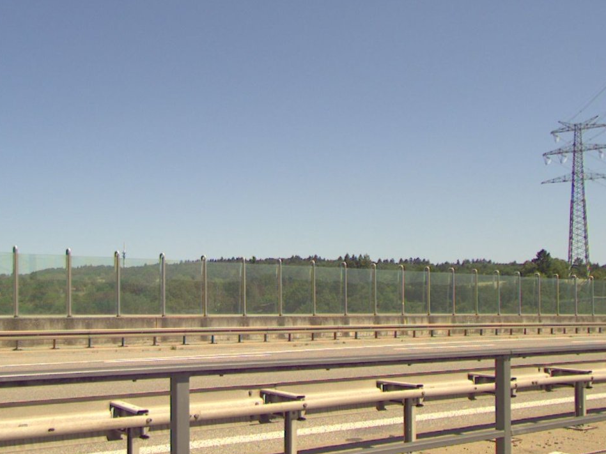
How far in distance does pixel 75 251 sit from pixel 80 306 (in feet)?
6.85

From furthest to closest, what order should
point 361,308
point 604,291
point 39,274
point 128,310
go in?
point 39,274
point 604,291
point 361,308
point 128,310

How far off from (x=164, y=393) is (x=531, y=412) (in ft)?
17.4

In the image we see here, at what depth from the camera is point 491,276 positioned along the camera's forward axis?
130 ft

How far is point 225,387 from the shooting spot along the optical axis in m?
10.5

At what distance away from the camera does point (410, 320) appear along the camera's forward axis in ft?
107

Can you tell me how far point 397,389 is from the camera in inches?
216

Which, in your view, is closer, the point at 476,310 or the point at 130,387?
the point at 130,387

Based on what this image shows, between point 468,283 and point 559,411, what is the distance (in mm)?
30605

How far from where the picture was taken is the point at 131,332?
23990mm

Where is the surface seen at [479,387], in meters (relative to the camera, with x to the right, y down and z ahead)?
(1.72, 1.54, 6.48)

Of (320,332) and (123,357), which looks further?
(320,332)

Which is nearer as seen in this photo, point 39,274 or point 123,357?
point 123,357

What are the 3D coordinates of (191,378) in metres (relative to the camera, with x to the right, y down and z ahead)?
(-2.16, 2.84, 11.92)

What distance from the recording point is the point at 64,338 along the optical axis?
2231 centimetres

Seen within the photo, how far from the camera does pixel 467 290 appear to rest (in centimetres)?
3804

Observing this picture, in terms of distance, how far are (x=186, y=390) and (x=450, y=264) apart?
2846 cm

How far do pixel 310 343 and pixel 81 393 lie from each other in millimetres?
15691

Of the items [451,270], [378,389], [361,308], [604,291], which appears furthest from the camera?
[604,291]

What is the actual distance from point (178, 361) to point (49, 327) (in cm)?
765

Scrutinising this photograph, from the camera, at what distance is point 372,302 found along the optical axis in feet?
108

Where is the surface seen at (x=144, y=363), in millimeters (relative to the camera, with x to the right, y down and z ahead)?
(-3976, 3272, 15249)

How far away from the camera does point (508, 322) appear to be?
3812cm
